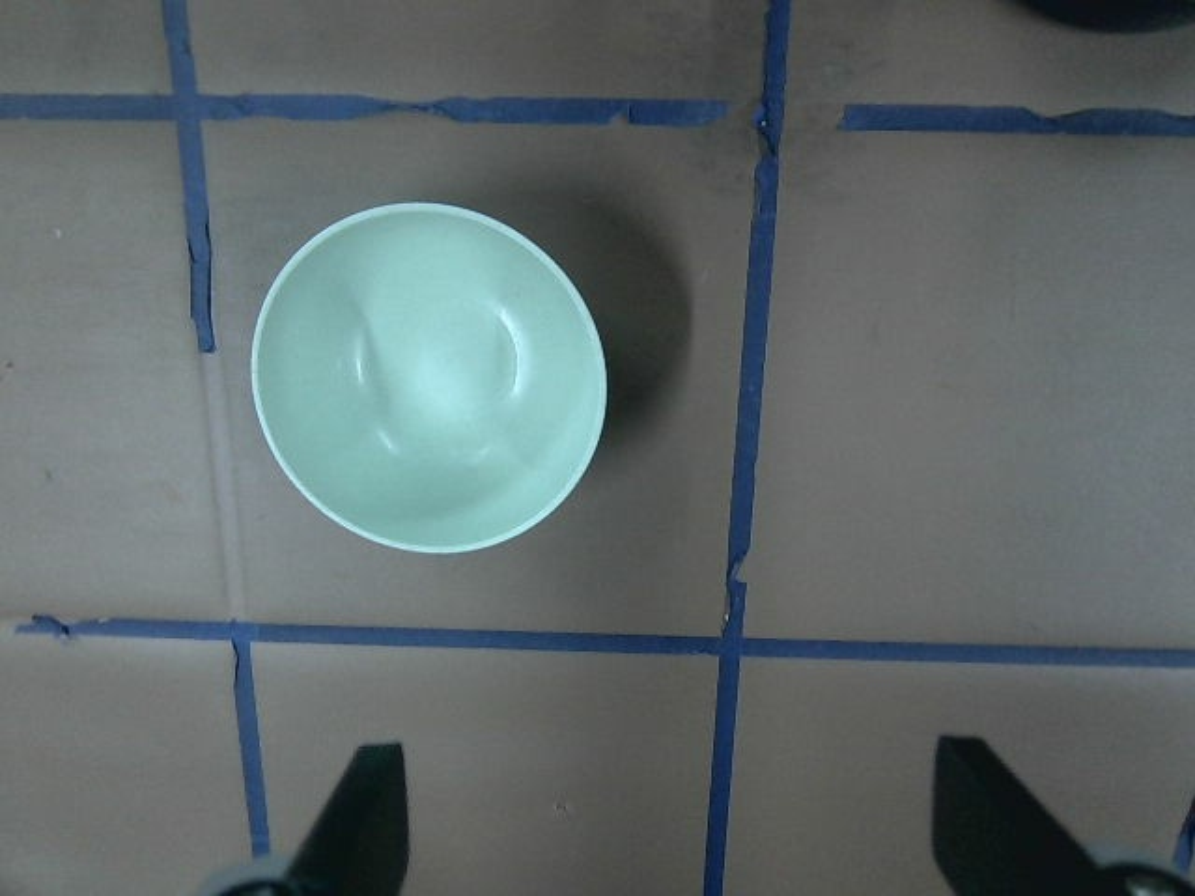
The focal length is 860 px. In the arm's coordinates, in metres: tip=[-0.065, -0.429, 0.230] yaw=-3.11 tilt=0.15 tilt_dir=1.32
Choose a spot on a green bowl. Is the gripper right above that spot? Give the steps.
Green bowl: at (428, 374)
Going straight down, the gripper lands at: (650, 455)
Error right in the picture ≈ -0.097 m
Error up in the picture ≈ 0.039 m
Picture right, in the arm's axes = (cos(yaw), sin(yaw)) = (cos(-3.11), sin(-3.11)) = (-1.000, -0.032)
Picture up, in the arm's axes = (-sin(yaw), cos(yaw)) = (0.032, -1.000)
Move = error right × picture right + error up × picture up = -0.097 × (-1.000, -0.032) + 0.039 × (0.032, -1.000) = (0.098, -0.036) m
Target = tip + move = (-0.065, -0.429) + (0.098, -0.036) = (0.033, -0.465) m
Length of the move = √(0.098² + (-0.036)²) = 0.104 m
Lined up (within 0.02 m)? 0.104 ≥ 0.02, so no
